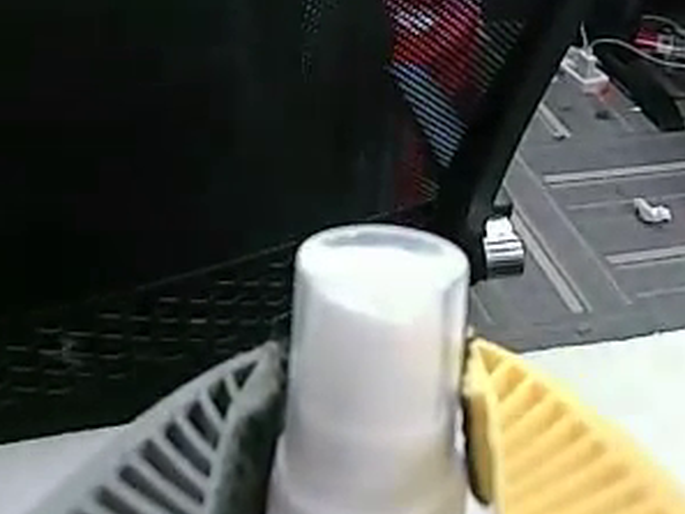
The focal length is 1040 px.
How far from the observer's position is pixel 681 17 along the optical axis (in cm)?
209.1

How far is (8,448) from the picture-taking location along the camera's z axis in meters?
0.397

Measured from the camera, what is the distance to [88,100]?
0.483 metres

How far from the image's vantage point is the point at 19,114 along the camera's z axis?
0.482 meters

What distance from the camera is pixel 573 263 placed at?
1.475 metres

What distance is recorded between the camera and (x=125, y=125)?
0.497 metres

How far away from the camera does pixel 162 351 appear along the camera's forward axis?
52.5 centimetres

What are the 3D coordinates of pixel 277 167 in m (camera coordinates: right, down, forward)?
(-0.033, -0.046, 0.529)

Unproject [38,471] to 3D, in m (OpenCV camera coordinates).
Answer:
(-0.108, 0.076, 0.387)

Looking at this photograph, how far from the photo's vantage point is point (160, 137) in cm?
50.2

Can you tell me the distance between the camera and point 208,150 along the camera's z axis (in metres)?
0.509
